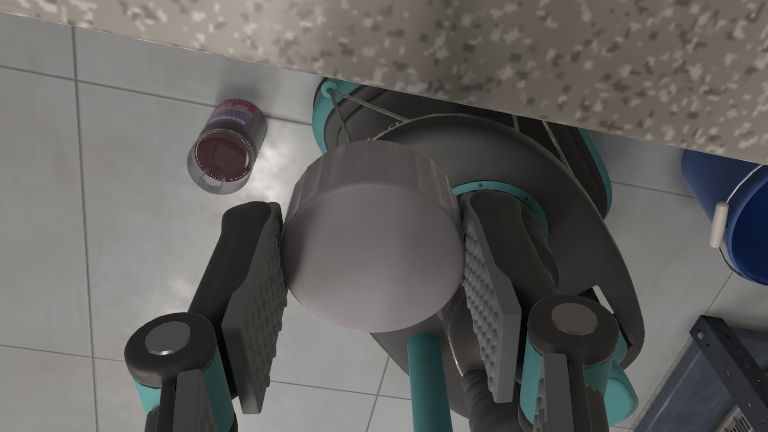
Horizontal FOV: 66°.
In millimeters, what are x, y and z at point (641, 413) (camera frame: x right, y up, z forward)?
(702, -539, 1604)

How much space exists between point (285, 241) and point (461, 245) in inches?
1.59

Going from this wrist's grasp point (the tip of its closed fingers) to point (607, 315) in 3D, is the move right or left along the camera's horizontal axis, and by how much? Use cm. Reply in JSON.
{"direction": "right", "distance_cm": 4.1}

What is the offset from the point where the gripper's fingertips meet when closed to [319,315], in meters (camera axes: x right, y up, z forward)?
(-0.014, -0.012, 0.011)

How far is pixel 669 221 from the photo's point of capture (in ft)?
4.195

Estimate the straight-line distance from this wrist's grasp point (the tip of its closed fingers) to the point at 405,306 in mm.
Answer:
15

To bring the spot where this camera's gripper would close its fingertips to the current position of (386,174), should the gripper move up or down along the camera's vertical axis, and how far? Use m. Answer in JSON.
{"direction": "up", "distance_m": 0.022}

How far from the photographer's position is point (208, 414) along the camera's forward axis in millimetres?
92

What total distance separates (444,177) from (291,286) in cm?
4.6

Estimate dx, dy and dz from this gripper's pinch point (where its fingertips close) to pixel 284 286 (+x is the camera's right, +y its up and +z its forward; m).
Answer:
(-0.021, -0.004, 0.006)

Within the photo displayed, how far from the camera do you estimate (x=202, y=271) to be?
1325 mm

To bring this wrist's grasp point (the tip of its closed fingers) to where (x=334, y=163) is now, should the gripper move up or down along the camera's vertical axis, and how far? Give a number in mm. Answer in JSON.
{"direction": "up", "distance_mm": 25}

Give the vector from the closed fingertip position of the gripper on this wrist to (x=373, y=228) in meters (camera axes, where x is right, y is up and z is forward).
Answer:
(0.000, 0.010, -0.003)

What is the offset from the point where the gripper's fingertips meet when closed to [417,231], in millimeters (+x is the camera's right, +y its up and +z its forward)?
(10, 9, -2)

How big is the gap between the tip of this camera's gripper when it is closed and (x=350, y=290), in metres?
0.010

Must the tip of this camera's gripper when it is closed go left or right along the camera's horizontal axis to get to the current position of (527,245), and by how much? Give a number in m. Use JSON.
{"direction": "right", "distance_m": 0.032}

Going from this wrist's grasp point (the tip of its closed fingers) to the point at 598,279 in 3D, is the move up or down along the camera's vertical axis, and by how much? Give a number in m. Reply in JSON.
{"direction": "down", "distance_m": 0.075}

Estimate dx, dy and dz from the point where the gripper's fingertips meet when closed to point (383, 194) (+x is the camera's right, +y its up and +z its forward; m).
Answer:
(0.002, 0.017, -0.007)

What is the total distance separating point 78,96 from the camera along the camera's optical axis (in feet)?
3.629

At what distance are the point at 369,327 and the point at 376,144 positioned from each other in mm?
46
